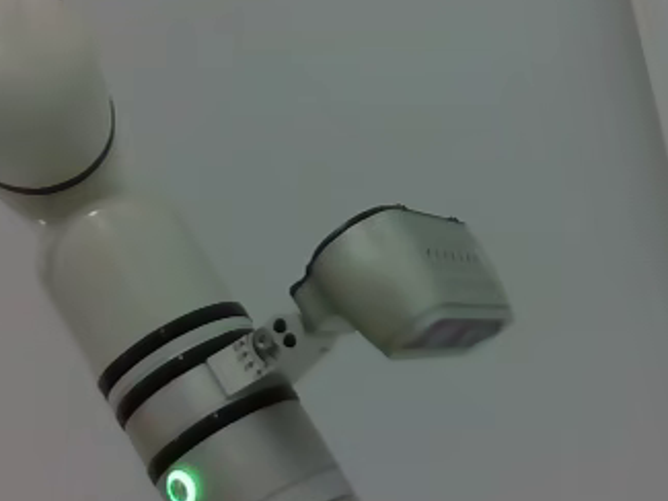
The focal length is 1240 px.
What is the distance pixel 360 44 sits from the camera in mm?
781

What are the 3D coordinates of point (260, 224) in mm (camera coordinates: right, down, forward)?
(-45, -16, 761)

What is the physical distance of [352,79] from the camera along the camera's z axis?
780 mm

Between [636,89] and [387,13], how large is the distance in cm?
18.3

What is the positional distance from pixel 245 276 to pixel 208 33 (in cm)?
14.8

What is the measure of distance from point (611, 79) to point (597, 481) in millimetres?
270

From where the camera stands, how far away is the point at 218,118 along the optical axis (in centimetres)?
75.5

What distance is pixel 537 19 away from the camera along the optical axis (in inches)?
32.12

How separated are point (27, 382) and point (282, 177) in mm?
193

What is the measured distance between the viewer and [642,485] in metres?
0.833

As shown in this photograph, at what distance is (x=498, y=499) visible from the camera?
0.804m

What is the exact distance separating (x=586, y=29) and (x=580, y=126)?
6.4cm

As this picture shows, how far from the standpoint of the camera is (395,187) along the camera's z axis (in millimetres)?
788

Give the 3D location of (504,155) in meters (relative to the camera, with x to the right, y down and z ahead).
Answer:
(0.111, -0.062, 0.808)

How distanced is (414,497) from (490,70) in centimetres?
28.0

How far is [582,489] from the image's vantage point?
2.693 ft

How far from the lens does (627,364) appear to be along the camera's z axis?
32.81 inches

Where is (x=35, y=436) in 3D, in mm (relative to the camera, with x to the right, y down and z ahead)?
(-171, 107, 723)
